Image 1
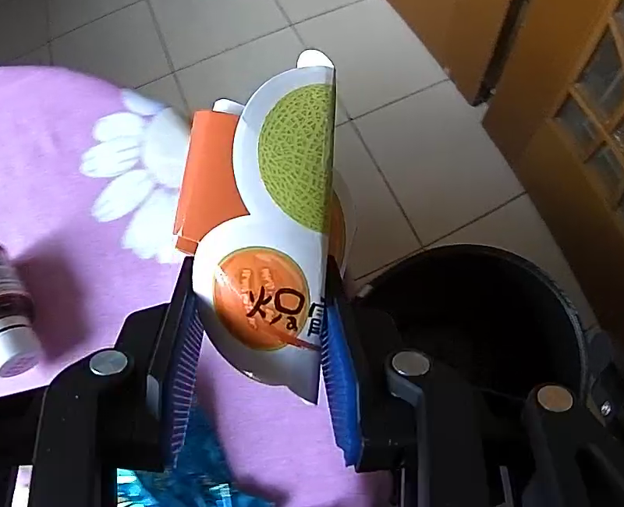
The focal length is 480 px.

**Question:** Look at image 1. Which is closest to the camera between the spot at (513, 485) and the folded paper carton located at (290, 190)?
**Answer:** The spot at (513, 485)

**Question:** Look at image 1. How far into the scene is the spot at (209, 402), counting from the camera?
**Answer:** 22.0 centimeters

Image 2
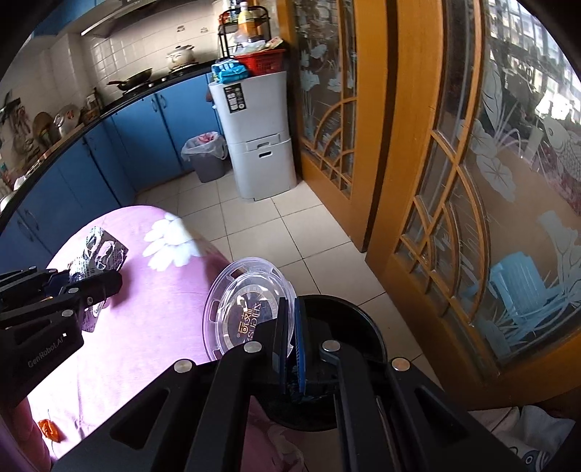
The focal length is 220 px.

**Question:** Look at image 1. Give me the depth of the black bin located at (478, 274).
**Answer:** 41.2 centimeters

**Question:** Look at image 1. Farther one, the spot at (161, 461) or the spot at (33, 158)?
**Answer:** The spot at (33, 158)

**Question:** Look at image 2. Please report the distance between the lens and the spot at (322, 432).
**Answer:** 52.1 centimeters

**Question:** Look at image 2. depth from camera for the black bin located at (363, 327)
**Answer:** 32.8 centimeters

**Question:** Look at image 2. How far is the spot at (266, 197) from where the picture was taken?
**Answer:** 127.0 centimeters

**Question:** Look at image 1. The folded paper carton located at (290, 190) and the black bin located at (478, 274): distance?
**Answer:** 34.8 centimeters

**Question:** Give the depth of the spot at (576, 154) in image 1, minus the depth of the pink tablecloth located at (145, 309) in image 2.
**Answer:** 46.2 centimeters

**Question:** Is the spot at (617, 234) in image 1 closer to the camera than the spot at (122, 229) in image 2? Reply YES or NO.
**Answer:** NO

